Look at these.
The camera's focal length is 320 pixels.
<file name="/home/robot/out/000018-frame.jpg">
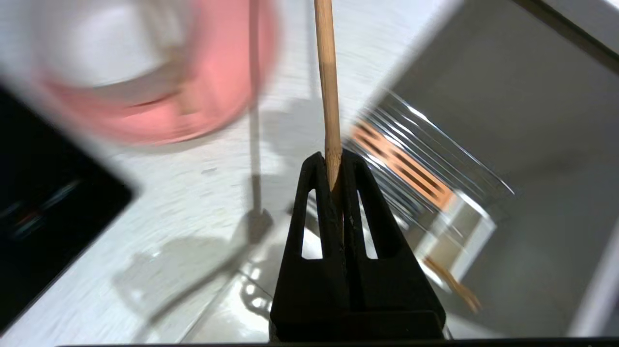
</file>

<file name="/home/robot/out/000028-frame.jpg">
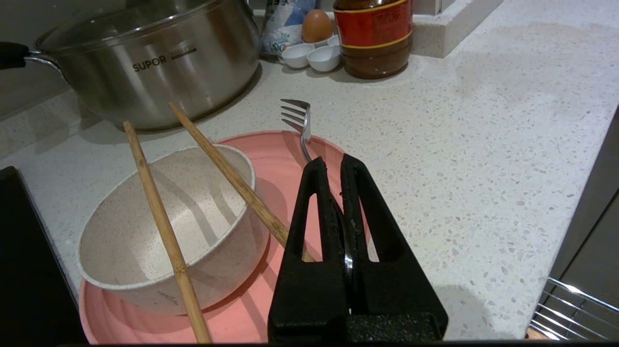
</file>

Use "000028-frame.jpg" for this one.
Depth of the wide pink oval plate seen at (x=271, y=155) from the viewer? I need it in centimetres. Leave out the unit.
28.4

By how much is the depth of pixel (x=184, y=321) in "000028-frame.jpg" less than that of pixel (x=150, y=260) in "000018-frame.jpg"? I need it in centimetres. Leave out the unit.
5.3

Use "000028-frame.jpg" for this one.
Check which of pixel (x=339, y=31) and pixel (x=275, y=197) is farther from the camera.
pixel (x=339, y=31)

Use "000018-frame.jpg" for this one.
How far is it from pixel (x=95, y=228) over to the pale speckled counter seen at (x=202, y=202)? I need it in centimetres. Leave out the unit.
8.4

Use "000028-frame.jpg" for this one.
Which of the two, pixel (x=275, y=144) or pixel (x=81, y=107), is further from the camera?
pixel (x=81, y=107)

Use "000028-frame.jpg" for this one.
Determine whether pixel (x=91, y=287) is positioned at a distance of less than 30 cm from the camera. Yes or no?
Yes

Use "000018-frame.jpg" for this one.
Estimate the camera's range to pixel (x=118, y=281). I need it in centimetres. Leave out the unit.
24.6

